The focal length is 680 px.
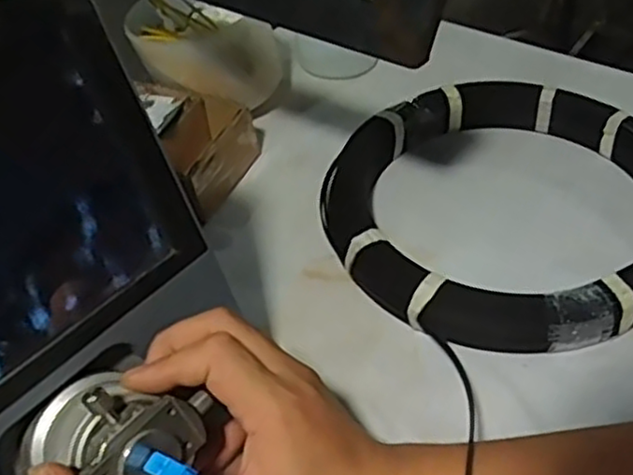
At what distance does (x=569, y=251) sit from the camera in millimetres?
546

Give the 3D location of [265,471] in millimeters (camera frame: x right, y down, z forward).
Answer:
(-22, 111, 336)

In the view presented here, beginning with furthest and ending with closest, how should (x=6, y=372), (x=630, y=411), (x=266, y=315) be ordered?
(x=266, y=315) > (x=630, y=411) > (x=6, y=372)

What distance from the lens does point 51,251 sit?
342 mm

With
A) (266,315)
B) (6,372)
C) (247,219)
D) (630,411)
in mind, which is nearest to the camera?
(6,372)

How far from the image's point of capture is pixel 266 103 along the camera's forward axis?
2.283 feet

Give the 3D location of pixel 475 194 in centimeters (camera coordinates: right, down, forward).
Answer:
(14.3, -3.9, 60.1)

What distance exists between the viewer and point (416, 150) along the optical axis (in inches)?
25.13

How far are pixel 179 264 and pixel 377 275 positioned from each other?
6.33 inches

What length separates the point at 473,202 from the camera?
23.47 inches

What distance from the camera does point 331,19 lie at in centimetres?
43.0

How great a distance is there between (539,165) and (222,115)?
0.292 m

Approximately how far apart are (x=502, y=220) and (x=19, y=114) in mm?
389

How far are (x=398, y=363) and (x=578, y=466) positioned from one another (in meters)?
0.162

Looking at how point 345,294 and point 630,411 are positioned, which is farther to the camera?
point 345,294

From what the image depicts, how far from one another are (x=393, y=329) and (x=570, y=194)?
0.738 ft

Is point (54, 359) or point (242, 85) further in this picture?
point (242, 85)

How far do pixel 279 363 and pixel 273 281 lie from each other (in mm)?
185

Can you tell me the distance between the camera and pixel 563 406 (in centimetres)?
44.0

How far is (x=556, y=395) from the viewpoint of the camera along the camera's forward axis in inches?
17.50

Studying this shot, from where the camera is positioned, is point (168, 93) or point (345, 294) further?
point (168, 93)

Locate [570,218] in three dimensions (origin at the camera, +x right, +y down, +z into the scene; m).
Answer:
(0.223, -0.017, 0.572)

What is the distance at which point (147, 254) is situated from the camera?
0.375 meters
